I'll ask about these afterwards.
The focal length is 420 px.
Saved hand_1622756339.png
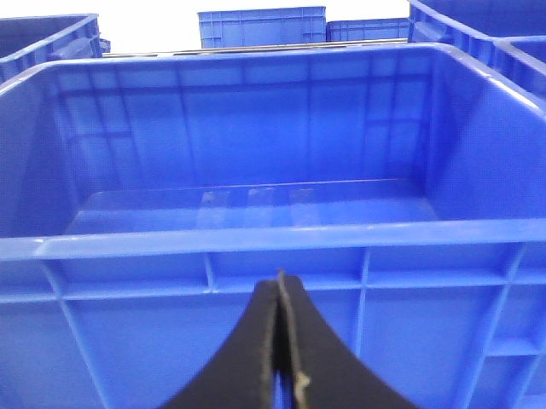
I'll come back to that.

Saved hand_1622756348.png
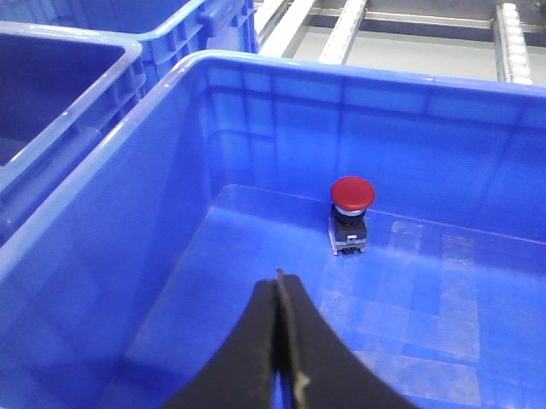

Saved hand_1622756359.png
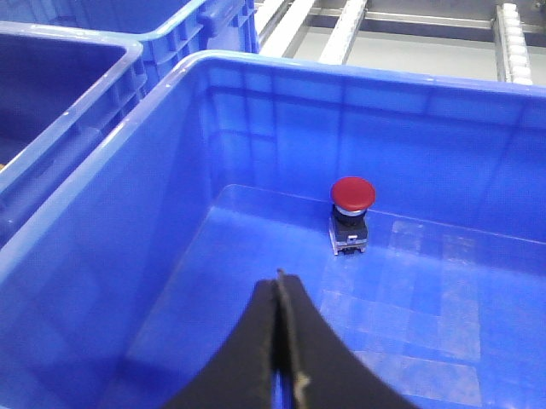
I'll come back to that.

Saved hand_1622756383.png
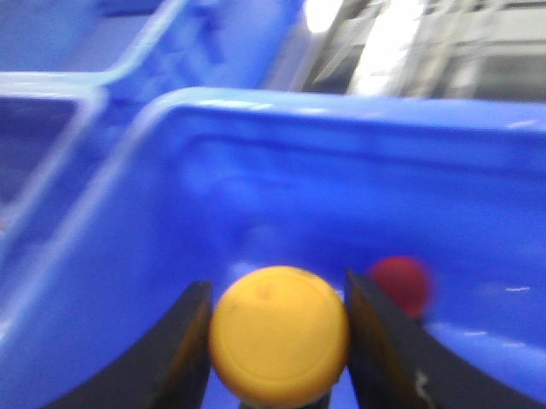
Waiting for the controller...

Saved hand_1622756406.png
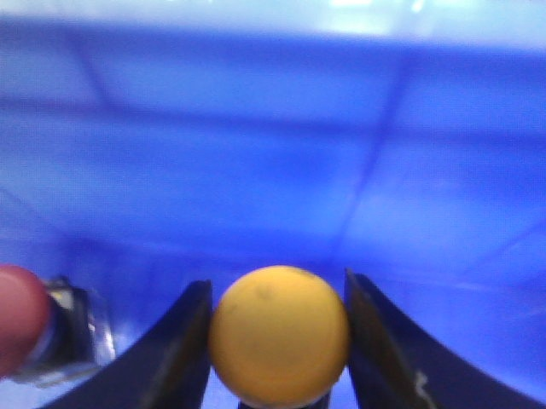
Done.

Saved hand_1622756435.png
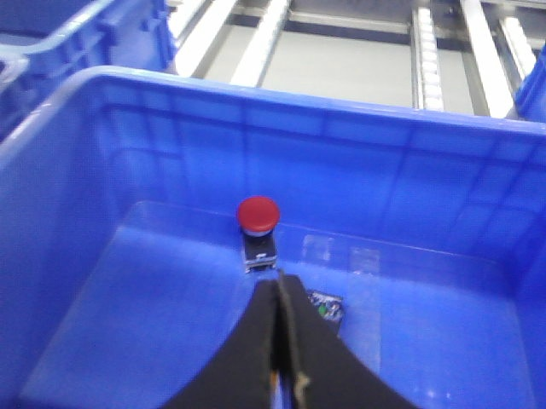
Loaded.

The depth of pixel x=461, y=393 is 32 cm.
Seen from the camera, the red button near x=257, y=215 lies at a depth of 35 cm.
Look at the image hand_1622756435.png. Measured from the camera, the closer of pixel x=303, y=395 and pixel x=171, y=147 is pixel x=303, y=395.
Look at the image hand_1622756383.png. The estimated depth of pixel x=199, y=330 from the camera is 9 cm.
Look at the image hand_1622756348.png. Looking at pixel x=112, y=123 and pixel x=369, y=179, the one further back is pixel x=369, y=179.
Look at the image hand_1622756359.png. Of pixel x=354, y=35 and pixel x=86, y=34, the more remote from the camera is pixel x=354, y=35.
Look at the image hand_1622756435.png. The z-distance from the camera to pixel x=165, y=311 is 37 cm.
